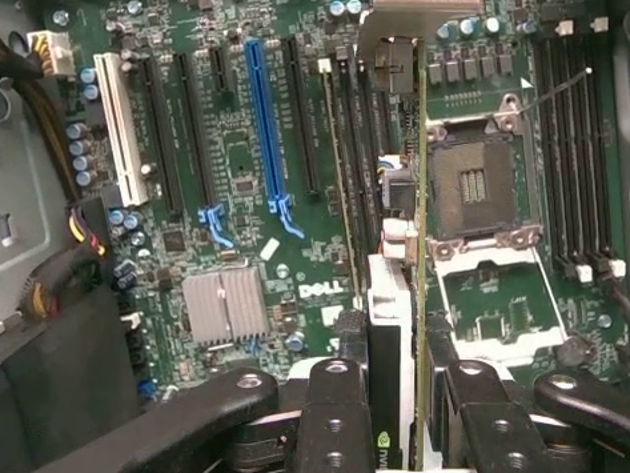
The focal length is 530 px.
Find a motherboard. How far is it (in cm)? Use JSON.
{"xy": [249, 159], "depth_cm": 30.8}
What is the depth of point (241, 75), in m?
0.302
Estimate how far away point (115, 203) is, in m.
0.305
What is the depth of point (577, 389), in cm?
10.3
